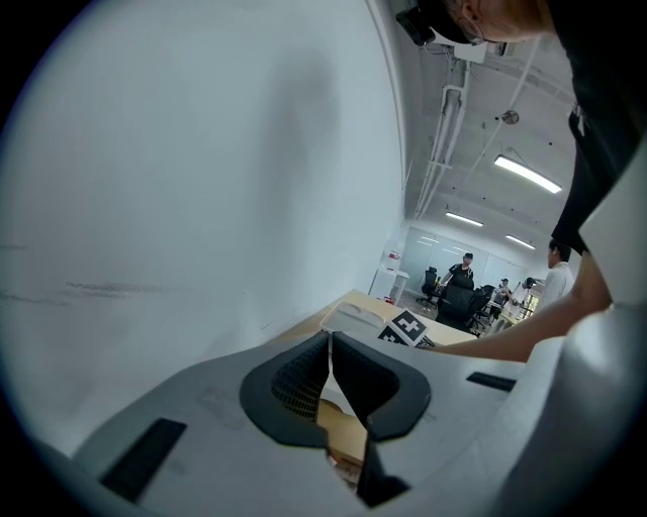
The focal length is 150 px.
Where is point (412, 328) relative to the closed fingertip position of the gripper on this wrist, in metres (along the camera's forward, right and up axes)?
(0.122, 0.143, -0.071)

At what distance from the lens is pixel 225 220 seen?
8.44 inches

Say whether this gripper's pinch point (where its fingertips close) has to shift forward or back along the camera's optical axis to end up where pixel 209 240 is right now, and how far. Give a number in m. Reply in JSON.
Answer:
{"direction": "forward", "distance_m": 0.090}

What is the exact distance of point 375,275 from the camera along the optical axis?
2120 mm

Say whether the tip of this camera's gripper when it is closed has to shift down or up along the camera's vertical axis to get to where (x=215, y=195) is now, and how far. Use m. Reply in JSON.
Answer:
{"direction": "up", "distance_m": 0.145}

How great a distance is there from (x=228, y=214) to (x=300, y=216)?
0.184 m

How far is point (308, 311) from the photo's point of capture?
0.587 m

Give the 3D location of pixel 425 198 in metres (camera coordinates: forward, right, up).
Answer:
(3.167, 2.374, 1.431)

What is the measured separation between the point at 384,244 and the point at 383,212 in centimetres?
83.9

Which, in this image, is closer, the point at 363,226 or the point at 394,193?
the point at 363,226

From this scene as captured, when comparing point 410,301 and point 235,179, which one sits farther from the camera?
point 410,301

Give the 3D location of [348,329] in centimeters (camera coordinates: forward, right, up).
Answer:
(43.8, 6.7, -22.0)

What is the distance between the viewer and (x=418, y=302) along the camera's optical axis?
386.8cm

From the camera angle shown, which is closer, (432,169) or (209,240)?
(209,240)

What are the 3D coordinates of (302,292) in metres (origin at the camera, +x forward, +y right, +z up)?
(0.499, -0.078, -0.115)

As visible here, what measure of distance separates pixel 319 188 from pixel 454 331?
1.140 meters

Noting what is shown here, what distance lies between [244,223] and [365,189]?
2.101 ft

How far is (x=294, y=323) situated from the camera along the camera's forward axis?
51.2 centimetres

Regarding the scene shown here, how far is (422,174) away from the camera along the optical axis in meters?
2.946

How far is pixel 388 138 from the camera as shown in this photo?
0.808 m

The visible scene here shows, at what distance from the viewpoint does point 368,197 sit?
78.6 cm

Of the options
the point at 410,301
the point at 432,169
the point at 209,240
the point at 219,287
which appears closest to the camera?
the point at 209,240

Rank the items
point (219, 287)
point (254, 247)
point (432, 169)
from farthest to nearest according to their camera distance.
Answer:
1. point (432, 169)
2. point (254, 247)
3. point (219, 287)

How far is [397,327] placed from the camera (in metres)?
0.231

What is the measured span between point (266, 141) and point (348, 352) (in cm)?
31.7

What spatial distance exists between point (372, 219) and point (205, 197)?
0.990 meters

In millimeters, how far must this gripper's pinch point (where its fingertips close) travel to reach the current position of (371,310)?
801
